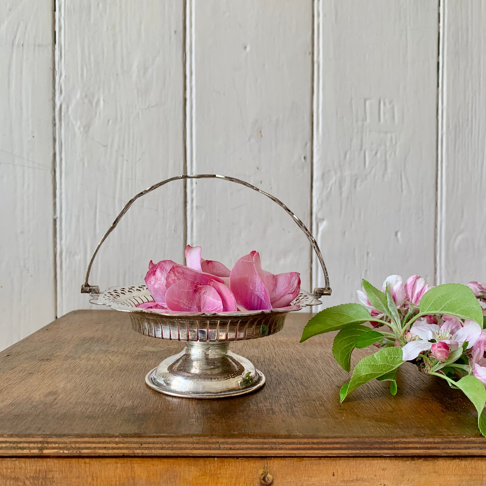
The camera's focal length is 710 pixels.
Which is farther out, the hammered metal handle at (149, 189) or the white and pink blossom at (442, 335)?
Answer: The hammered metal handle
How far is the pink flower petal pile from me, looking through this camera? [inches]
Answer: Approx. 15.3 inches
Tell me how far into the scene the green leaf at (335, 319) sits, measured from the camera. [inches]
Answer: Approx. 16.4 inches
